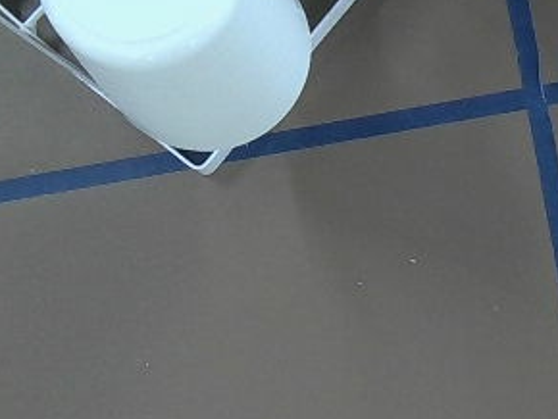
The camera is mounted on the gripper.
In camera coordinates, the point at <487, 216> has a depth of 39.1 cm.
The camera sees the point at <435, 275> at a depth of 39.2 cm.
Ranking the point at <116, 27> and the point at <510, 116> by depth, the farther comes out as the point at <510, 116>.
